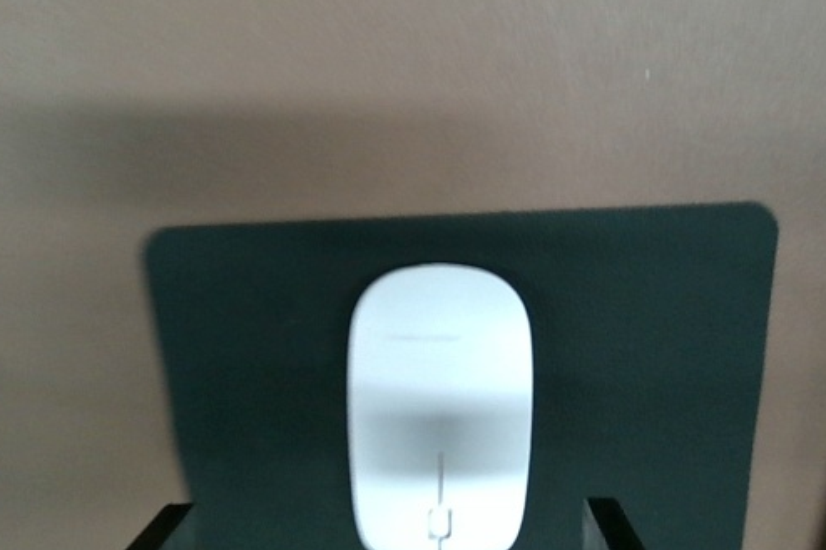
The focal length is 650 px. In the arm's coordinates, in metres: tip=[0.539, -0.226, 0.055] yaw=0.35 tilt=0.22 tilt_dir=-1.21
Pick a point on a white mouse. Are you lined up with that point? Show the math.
White mouse: pixel (438, 413)
Where the gripper would land: (404, 412)
Gap right in the image ≈ 0.011 m
Gap up in the image ≈ -0.001 m
Image right, in the arm's axes = (cos(yaw), sin(yaw)) = (cos(0.35), sin(0.35)) = (0.939, 0.343)
Image up, in the arm's axes = (-sin(yaw), cos(yaw)) = (-0.343, 0.939)
Move = gap right * image right + gap up * image up = 0.011 * (0.939, 0.343) + (-0.001) * (-0.343, 0.939) = (0.011, 0.003) m
Goal = tip + move = (0.539, -0.226) + (0.011, 0.003) = (0.550, -0.223) m
Distance to move = sqrt(0.011^2 + 0.003^2) = 0.011 m
Lined up (within 0.02 m)? 0.011 < 0.02, so yes
